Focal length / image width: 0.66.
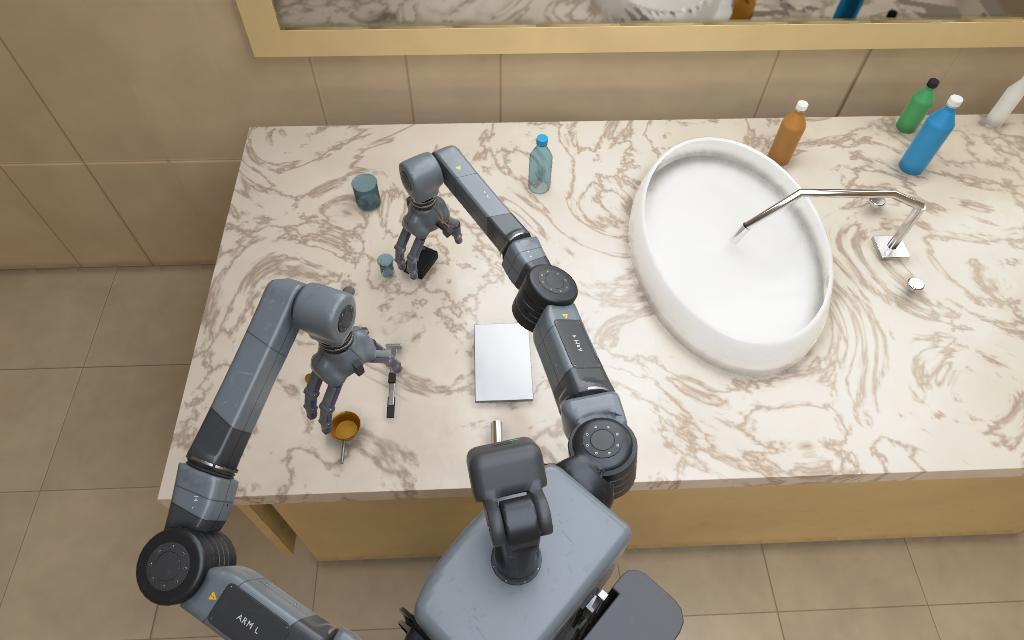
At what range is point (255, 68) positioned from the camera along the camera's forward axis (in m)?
2.189

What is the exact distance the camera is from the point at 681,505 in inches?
77.93

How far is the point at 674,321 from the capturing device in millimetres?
1735

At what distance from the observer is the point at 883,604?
7.389 feet

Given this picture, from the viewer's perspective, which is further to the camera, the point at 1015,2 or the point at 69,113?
the point at 69,113

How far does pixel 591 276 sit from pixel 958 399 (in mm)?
945

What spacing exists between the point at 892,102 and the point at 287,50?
2038mm

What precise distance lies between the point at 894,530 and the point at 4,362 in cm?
333.3

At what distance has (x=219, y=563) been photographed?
100.2 cm

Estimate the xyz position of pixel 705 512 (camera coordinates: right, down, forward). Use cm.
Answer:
(57.4, 57.1, 204.3)

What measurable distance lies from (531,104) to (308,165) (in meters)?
0.780

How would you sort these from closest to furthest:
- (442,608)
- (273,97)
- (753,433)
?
(442,608)
(753,433)
(273,97)

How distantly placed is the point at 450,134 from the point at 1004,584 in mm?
2350

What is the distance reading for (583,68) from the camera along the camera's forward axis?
2.242 m

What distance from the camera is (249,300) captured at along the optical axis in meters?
1.809

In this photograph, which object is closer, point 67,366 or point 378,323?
point 378,323

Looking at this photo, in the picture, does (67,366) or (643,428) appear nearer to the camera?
(643,428)

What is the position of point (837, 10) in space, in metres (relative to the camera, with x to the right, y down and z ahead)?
(0.974, -0.926, 2.062)

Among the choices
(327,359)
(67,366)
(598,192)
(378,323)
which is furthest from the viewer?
(67,366)

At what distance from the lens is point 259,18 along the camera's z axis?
1990 millimetres

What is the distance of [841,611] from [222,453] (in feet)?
6.788

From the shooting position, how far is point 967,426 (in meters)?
1.638

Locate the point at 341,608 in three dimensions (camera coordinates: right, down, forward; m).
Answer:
(-0.549, 0.930, 2.220)
